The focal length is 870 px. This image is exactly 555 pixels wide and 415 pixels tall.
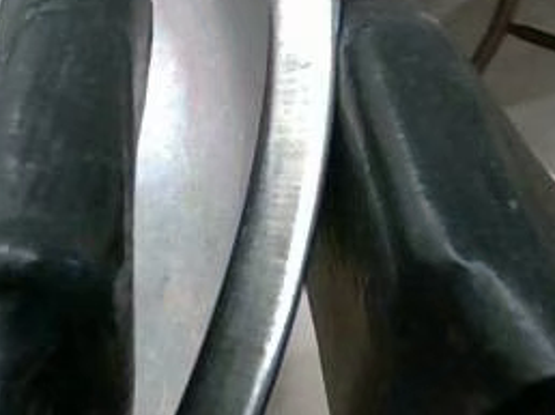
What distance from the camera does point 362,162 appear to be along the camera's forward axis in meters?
0.065

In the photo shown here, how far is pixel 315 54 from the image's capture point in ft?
0.237

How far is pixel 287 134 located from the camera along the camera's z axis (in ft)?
0.228

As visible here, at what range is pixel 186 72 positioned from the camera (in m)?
0.121

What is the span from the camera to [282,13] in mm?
76

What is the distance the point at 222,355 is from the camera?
0.066 metres

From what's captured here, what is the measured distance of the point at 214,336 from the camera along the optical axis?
67mm

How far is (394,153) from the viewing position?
6.4cm

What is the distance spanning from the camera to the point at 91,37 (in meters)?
0.070
